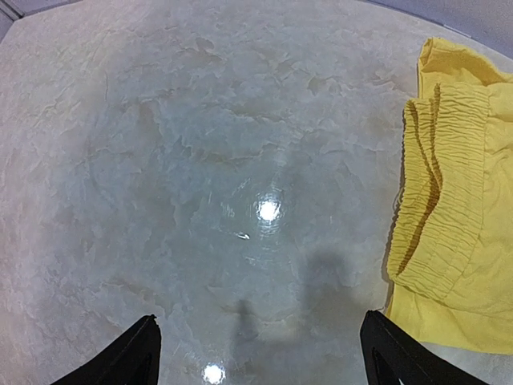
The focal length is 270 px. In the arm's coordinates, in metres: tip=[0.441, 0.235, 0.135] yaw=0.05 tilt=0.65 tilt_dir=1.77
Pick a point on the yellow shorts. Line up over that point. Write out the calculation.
Yellow shorts: at (450, 268)
Where the gripper would land: (278, 287)
Error right in the picture ~ 0.128 m
Error up in the picture ~ 0.008 m
Picture right, in the arm's axes = (cos(yaw), sin(yaw)) = (cos(0.05), sin(0.05)) = (0.999, 0.050)
Picture up, in the arm's axes = (-sin(yaw), cos(yaw)) = (-0.050, 0.999)
Move = error right * picture right + error up * picture up = 0.128 * (0.999, 0.050) + 0.008 * (-0.050, 0.999) = (0.127, 0.014) m
Goal = tip + move = (0.441, 0.235) + (0.127, 0.014) = (0.568, 0.249) m
Distance to move = sqrt(0.127**2 + 0.014**2) = 0.128 m
Lined up to begin with (within 0.02 m)? 0.128 >= 0.02, so no
